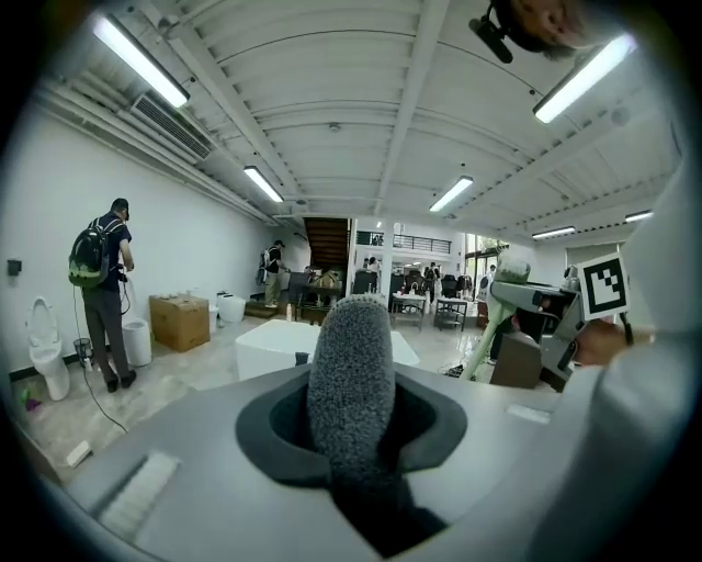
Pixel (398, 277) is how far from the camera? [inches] Around 158.5 inches.
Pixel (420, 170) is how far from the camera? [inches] Around 83.9 inches.
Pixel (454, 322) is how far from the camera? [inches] Around 144.3 inches.
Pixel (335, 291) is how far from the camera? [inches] Around 146.1 inches.
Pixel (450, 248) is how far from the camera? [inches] Around 178.3 inches.
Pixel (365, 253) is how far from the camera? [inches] Around 187.0 inches.
